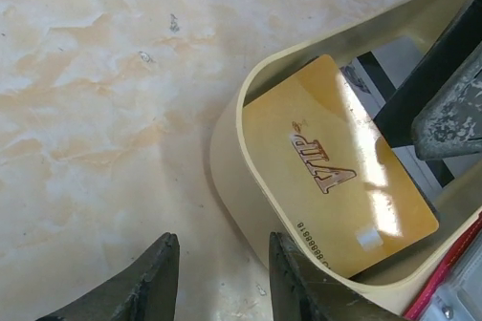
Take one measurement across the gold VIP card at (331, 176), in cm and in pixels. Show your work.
True size ≈ 8.5 cm
Edge pixels: (273, 87), (385, 257)
Size in the image = √((385 - 273)² + (257 - 87)²) = 204 px
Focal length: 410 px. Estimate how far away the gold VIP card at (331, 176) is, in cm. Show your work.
Distance from the camera = focal length × true size / size in the image = 410 × 8.5 / 204 = 17.1 cm
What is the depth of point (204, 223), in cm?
17.8
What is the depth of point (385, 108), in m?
0.172
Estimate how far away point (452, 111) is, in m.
0.122
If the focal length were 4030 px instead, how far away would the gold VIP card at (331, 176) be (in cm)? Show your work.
Distance from the camera = focal length × true size / size in the image = 4030 × 8.5 / 204 = 167.9 cm
